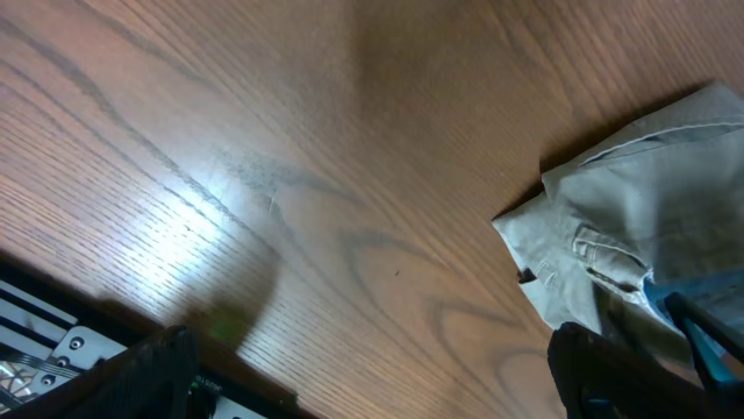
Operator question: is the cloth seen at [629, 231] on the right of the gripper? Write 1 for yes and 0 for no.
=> 1
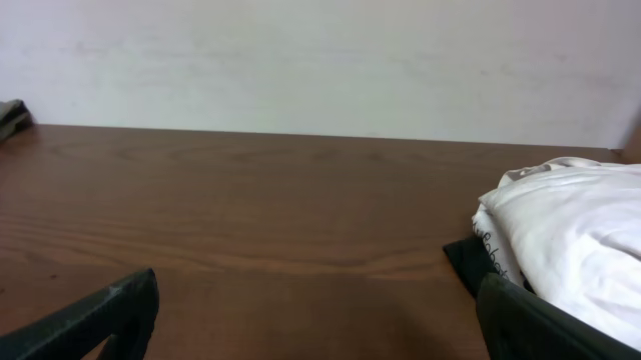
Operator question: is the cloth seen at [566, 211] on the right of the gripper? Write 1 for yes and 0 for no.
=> 1
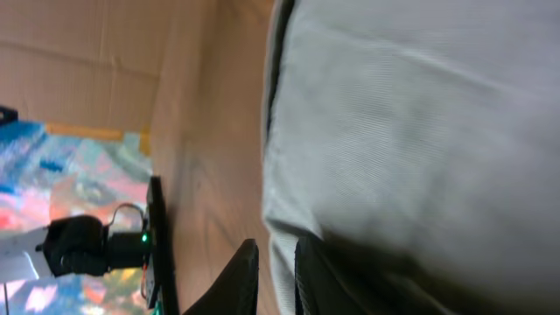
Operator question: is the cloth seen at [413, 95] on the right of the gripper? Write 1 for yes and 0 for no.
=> 1
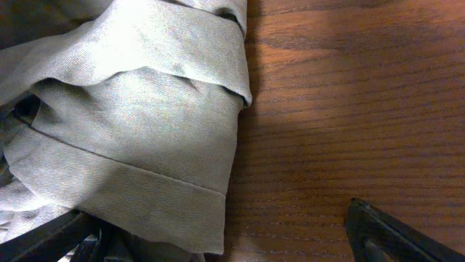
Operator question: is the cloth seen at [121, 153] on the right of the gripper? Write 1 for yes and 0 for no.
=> 0
